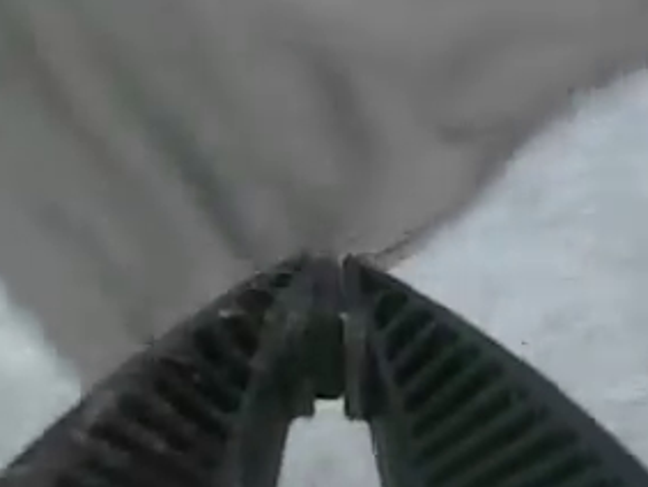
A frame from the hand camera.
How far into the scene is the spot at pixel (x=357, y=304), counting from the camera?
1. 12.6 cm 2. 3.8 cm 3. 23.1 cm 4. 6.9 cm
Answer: 1
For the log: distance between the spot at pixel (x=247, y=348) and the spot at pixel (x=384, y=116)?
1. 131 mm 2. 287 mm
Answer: 1
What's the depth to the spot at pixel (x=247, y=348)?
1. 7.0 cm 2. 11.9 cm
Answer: 2
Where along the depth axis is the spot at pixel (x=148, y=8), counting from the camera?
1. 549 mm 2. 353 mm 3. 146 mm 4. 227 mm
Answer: 4
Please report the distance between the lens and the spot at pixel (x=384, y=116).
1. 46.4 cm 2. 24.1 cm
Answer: 2
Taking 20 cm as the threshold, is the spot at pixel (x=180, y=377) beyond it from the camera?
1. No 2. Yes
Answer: 1
